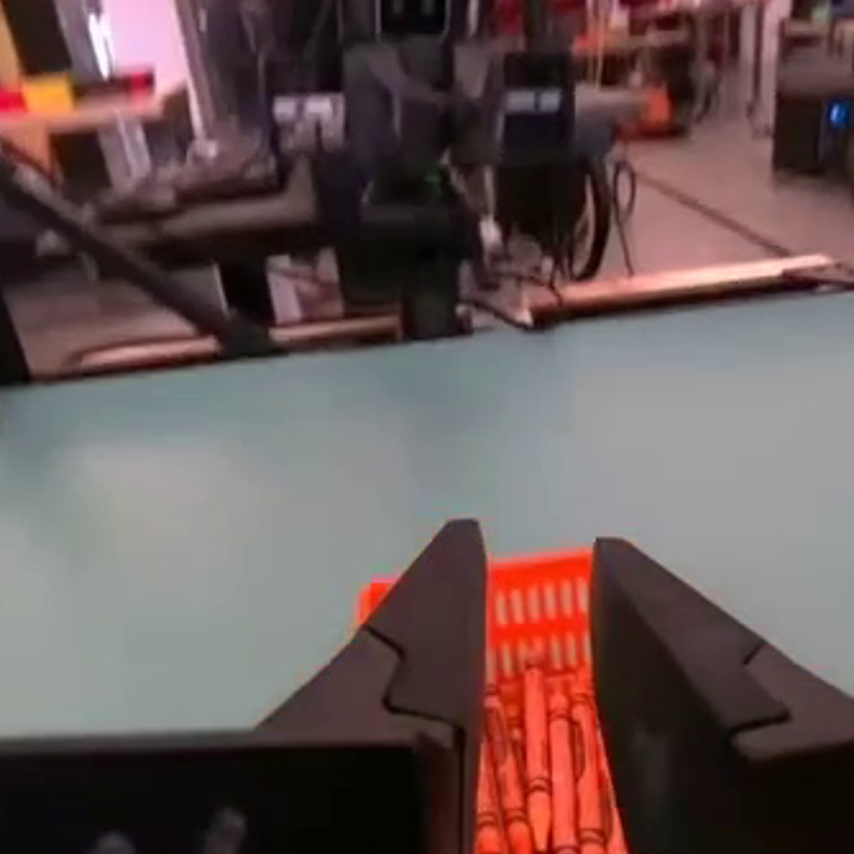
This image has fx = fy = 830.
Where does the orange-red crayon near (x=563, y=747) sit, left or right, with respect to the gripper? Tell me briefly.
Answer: With the gripper as reference, the orange-red crayon near (x=563, y=747) sits to the right.
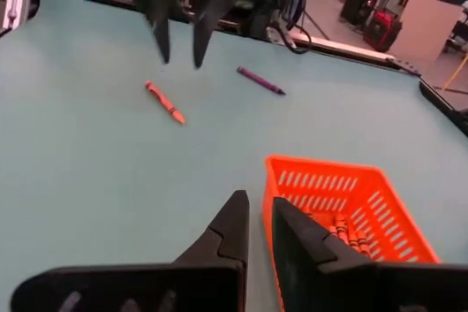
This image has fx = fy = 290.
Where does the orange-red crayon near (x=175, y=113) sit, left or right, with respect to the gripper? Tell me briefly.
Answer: With the gripper as reference, the orange-red crayon near (x=175, y=113) sits to the left.
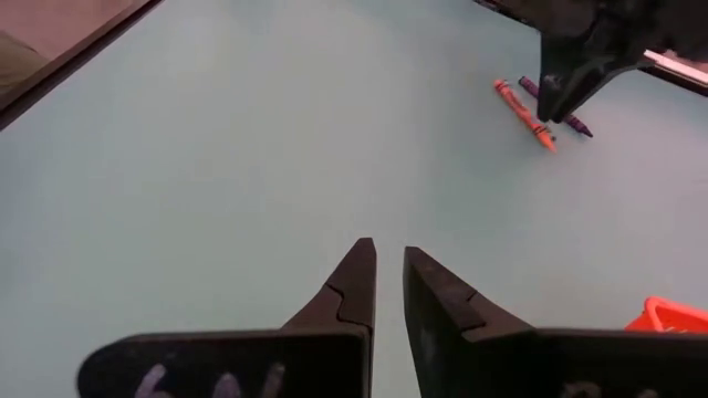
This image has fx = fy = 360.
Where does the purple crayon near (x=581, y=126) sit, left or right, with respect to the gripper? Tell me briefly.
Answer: With the gripper as reference, the purple crayon near (x=581, y=126) sits to the right.
